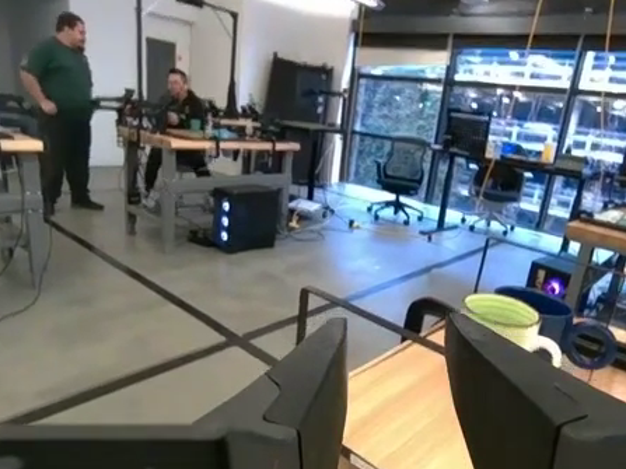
sensor-to-light green mug at (x=496, y=310) distance (inches) ... 20.6
left or right from the jaws to the light green mug at (x=496, y=310) ... right
